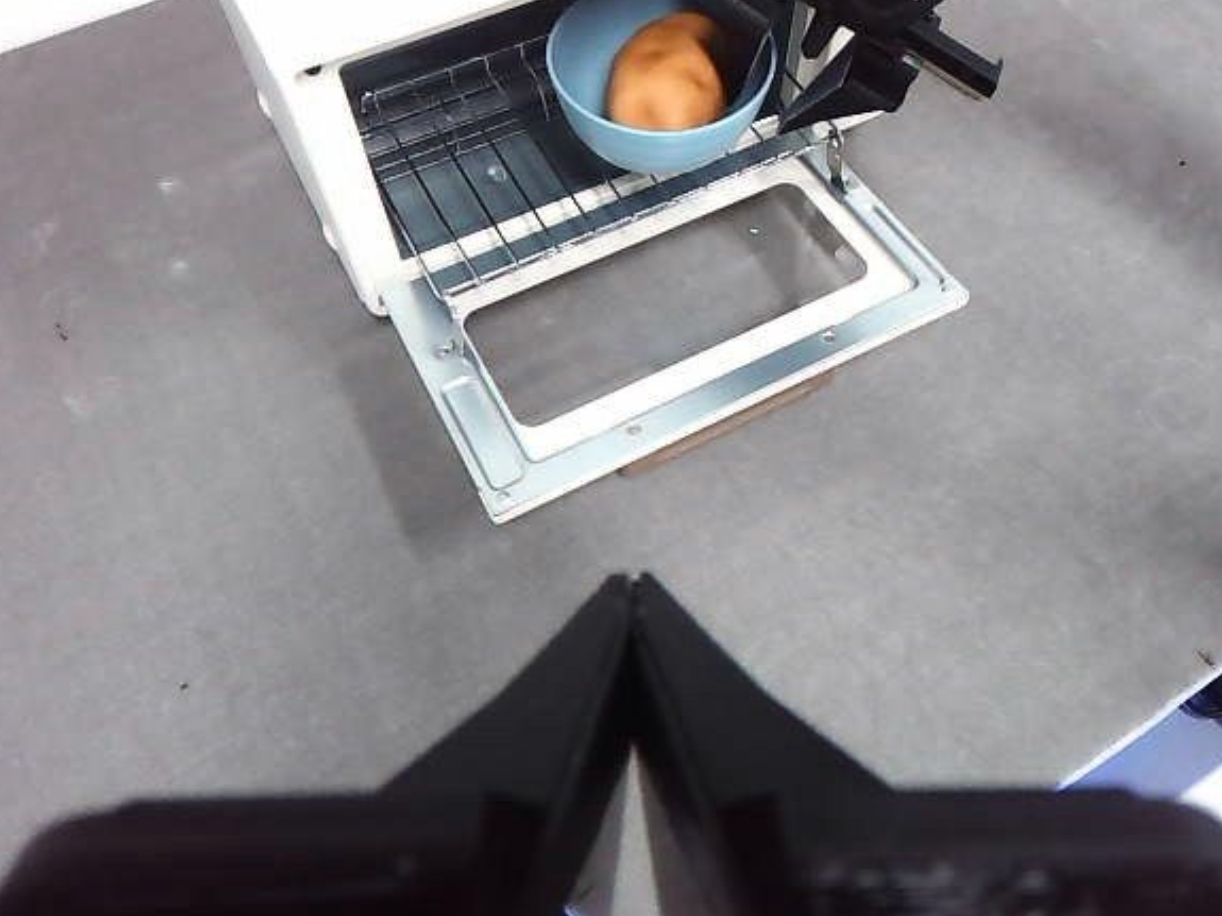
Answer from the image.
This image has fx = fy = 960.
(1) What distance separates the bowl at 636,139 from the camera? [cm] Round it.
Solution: 50 centimeters.
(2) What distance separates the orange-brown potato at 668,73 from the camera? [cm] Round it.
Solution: 51 centimeters.
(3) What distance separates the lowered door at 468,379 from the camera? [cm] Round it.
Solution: 51 centimeters.
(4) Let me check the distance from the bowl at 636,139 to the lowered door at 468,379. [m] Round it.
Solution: 0.15 meters.
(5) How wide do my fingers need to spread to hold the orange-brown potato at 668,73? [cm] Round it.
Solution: 6 centimeters.
